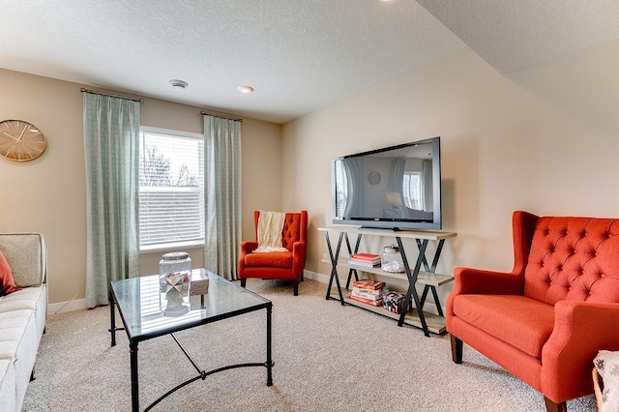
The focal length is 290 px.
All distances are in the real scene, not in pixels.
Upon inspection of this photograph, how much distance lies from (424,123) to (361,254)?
4.81ft

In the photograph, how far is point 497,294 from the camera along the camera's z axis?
6.48 feet

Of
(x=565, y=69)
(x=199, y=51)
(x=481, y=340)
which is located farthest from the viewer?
(x=199, y=51)

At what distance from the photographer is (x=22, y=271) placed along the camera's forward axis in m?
2.31

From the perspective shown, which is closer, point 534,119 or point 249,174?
point 534,119

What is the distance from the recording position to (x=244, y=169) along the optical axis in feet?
14.3

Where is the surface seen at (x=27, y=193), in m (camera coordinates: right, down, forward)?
(-2.81, -0.12, 2.89)

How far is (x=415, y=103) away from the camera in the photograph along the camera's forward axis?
9.52ft

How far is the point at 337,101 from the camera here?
376 centimetres

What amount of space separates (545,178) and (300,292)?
2.65 meters

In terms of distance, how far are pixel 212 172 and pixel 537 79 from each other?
3.57 meters

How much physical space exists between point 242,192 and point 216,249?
90cm

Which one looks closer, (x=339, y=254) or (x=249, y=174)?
(x=339, y=254)

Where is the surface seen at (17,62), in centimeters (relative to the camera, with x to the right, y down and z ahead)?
(-269, -132, 267)

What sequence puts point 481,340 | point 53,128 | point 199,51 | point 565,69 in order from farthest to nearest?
point 53,128
point 199,51
point 565,69
point 481,340

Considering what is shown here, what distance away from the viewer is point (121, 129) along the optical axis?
331cm

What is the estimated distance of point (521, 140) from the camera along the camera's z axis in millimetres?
2229

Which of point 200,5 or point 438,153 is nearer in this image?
point 200,5

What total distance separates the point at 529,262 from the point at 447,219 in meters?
0.75

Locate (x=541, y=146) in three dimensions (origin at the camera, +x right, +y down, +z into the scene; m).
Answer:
(1.71, -0.44, 2.14)

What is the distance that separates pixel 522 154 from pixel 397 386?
1907 millimetres

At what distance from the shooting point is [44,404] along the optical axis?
157 cm

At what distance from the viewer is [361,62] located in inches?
108
